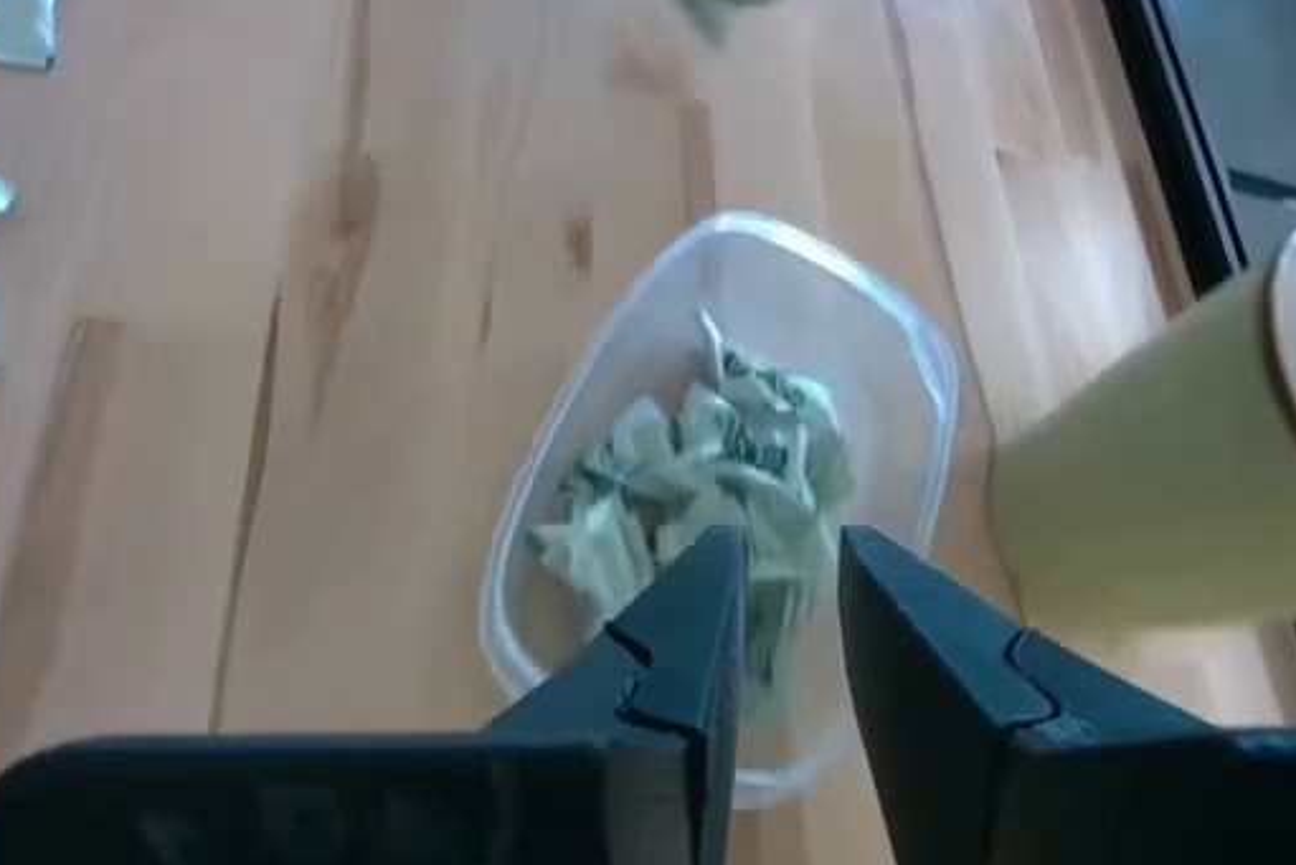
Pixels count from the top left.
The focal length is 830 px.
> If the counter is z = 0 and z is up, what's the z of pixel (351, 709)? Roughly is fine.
0.00 m
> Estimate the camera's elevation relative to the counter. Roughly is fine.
0.22 m
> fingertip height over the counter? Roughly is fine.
0.13 m
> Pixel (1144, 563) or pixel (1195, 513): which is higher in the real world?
pixel (1195, 513)
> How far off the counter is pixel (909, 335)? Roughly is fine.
0.04 m
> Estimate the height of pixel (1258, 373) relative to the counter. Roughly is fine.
0.11 m
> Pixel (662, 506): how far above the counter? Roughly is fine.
0.02 m
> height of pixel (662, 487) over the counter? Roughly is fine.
0.02 m
